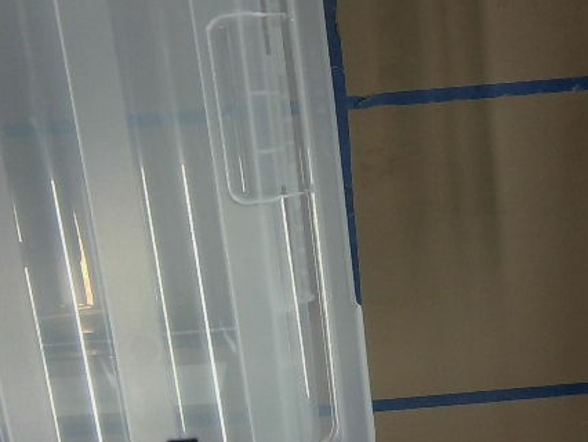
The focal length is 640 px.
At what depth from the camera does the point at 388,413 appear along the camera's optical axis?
51.5cm

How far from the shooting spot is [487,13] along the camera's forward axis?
456mm

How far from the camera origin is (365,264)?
49.3 cm

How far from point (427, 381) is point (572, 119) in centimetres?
23.2

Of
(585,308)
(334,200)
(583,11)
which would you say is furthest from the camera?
(585,308)

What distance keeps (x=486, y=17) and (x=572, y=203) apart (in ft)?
0.51

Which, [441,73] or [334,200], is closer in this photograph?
[334,200]

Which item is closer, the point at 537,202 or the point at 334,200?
the point at 334,200

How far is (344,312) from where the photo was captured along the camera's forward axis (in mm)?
311

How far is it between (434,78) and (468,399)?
0.26 meters

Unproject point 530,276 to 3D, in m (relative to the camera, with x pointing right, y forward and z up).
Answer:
(0.184, 0.487, -0.044)

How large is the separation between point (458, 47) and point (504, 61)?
0.116ft

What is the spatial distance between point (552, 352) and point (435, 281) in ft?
0.37

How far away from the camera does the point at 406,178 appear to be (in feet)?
1.57

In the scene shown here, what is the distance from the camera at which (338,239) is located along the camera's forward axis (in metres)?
0.31

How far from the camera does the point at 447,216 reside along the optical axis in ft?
1.58

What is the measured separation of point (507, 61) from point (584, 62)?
0.188 ft

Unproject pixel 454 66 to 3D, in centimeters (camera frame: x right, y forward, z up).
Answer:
(11.8, 46.4, 11.3)

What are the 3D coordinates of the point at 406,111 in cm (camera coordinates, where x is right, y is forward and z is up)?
(8.3, 47.1, 8.1)

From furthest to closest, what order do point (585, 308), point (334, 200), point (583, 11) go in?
point (585, 308) → point (583, 11) → point (334, 200)

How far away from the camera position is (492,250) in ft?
1.59

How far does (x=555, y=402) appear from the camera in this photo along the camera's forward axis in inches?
19.82
